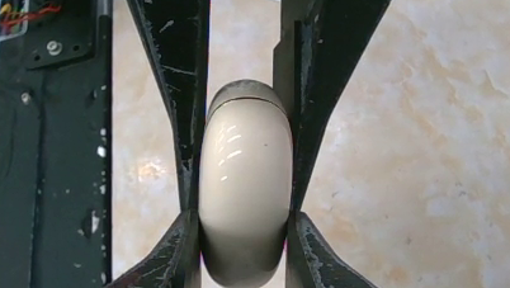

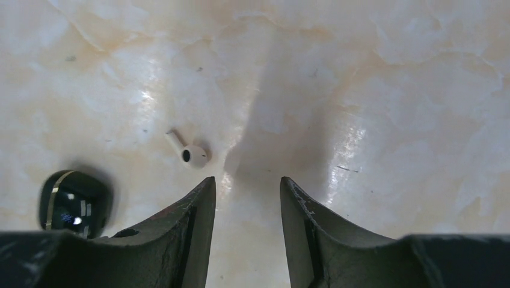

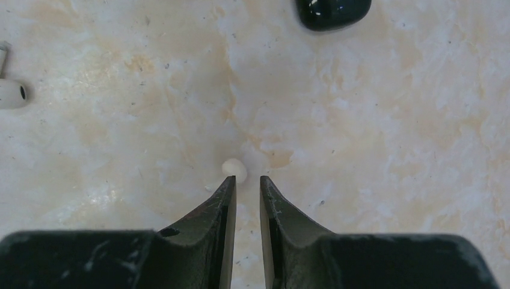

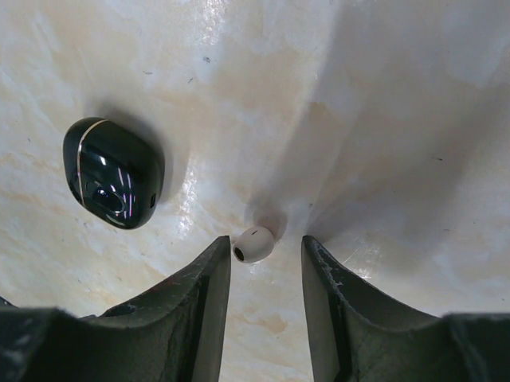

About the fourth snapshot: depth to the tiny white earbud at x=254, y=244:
14.8 centimeters
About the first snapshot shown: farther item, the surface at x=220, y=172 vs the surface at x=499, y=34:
the surface at x=499, y=34
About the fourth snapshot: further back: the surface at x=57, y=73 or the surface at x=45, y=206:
the surface at x=45, y=206
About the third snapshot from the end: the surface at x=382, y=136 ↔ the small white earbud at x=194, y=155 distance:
10.9 centimeters
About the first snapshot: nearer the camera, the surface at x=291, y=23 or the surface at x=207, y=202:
the surface at x=207, y=202
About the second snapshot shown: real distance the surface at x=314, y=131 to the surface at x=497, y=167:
9.9 centimeters
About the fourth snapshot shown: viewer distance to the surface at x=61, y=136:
18.8 centimeters
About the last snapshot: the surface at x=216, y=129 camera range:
13.7 centimeters
